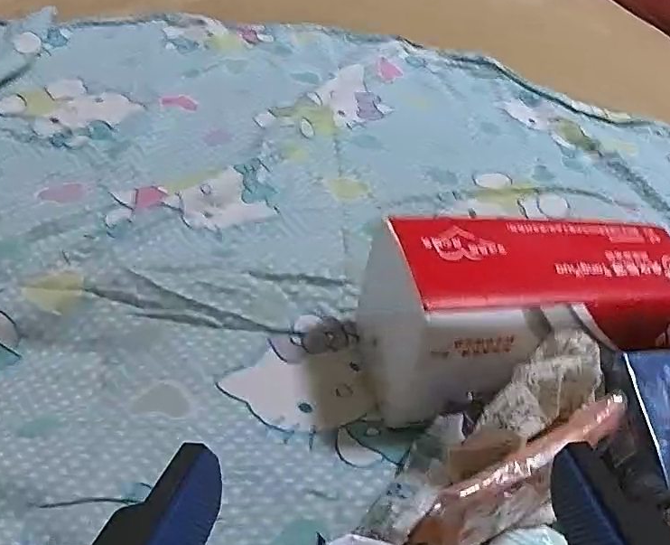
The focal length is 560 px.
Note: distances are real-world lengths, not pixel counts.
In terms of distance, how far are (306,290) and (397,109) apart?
0.768ft

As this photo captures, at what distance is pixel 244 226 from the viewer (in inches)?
13.42

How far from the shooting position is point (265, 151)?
0.401 metres

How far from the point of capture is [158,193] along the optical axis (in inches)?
13.68

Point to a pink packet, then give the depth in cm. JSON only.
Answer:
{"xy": [505, 469], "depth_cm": 19.1}

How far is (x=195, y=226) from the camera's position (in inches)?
13.00

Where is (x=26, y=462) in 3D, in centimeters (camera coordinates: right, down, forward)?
(-14.1, 8.2, 21.1)

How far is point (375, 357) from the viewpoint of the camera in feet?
0.915

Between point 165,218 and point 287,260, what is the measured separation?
3.18 inches

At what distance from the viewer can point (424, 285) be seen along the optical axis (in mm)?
226

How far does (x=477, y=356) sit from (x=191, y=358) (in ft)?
0.464

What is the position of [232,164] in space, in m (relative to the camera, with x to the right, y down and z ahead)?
(-0.073, -0.077, 0.385)

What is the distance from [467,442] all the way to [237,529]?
0.103 metres

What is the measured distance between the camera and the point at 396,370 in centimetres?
24.9

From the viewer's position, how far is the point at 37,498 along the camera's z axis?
20.1 centimetres

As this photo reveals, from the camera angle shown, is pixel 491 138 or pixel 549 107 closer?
pixel 491 138

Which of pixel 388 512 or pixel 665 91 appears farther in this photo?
pixel 665 91

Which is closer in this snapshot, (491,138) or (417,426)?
(417,426)
